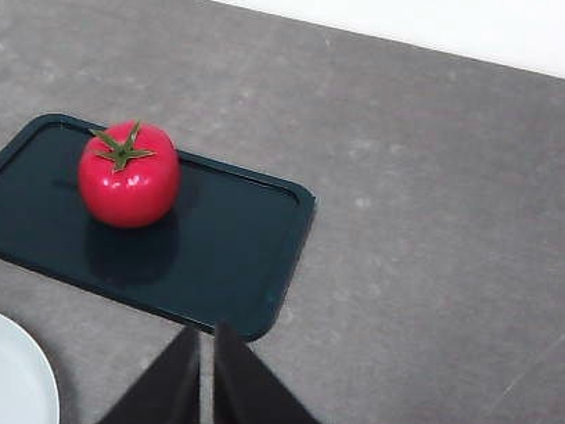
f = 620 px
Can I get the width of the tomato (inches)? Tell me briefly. About 3.0 inches, judging by the image.
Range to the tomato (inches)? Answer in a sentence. Its depth is about 17.8 inches.
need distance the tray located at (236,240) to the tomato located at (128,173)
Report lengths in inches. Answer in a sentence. That's roughly 4.0 inches.
